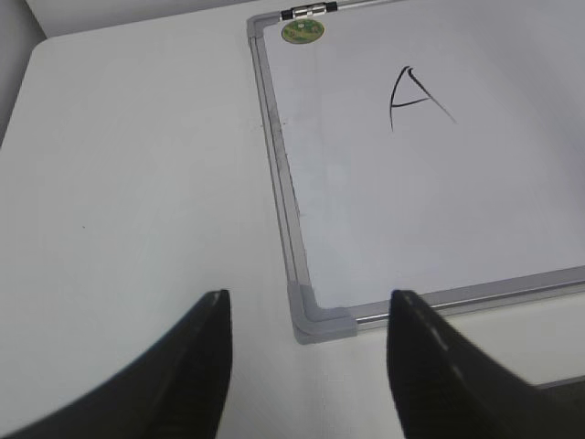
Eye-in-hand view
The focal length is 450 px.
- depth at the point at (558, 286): 14 inches
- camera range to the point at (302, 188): 17 inches
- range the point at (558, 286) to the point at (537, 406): 13 inches
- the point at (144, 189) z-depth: 18 inches
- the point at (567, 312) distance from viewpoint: 13 inches
